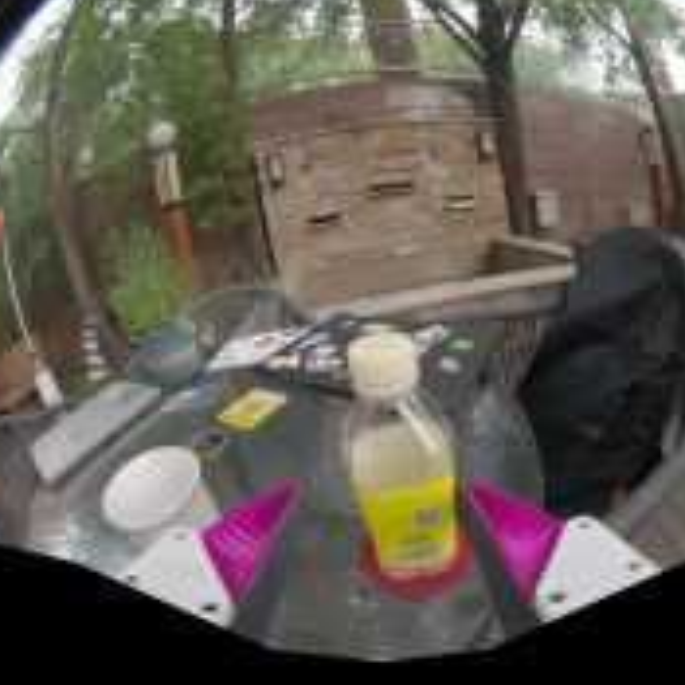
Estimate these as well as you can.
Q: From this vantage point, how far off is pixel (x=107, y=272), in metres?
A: 2.921 metres
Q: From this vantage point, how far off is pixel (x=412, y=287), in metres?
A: 3.493 metres
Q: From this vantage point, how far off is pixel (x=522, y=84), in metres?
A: 2.707 metres
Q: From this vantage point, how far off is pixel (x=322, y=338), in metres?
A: 0.491 metres
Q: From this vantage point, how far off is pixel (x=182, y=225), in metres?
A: 2.382 metres
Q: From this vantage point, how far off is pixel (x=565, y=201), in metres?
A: 3.223 metres
